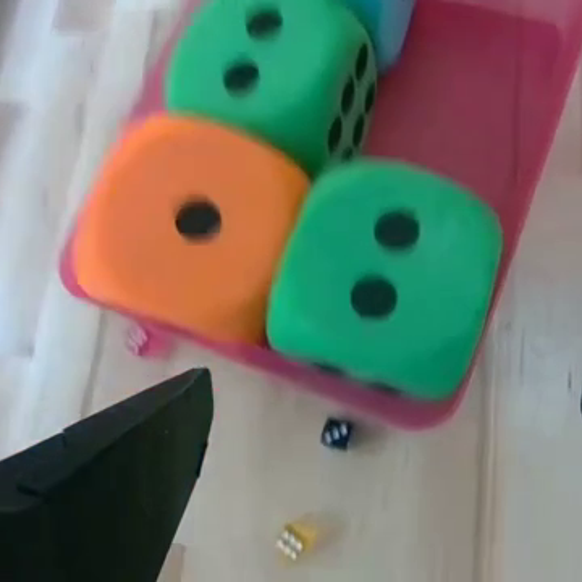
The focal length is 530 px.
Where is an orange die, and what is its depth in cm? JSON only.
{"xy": [196, 227], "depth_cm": 20.2}
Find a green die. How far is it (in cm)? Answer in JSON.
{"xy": [382, 277], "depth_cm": 19.0}
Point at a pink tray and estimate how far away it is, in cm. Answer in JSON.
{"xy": [542, 97], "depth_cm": 28.6}
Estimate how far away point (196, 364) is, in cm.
28.2
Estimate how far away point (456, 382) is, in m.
0.19
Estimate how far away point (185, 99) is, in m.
0.22
